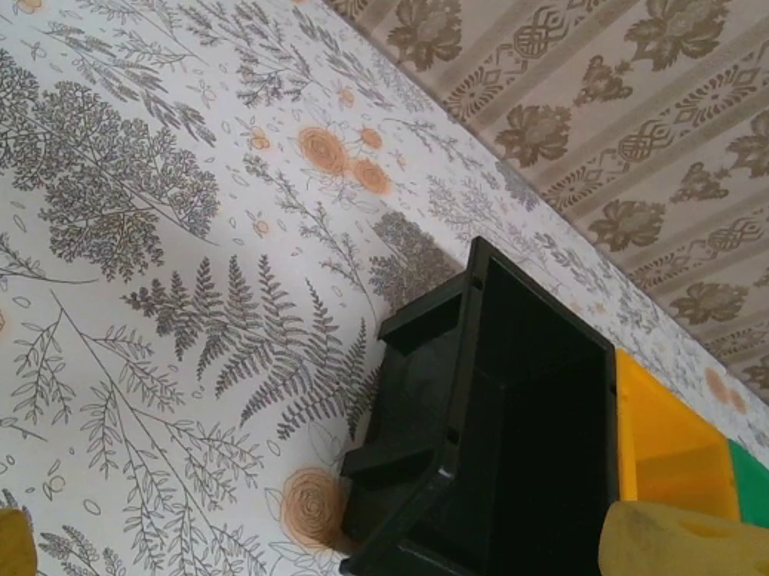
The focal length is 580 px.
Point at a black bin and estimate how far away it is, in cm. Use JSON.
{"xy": [483, 471], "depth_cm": 35.0}
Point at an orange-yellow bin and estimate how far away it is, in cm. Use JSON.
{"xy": [674, 461], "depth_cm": 37.5}
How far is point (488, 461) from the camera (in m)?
0.355
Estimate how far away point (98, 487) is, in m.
0.235
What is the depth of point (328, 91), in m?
0.429
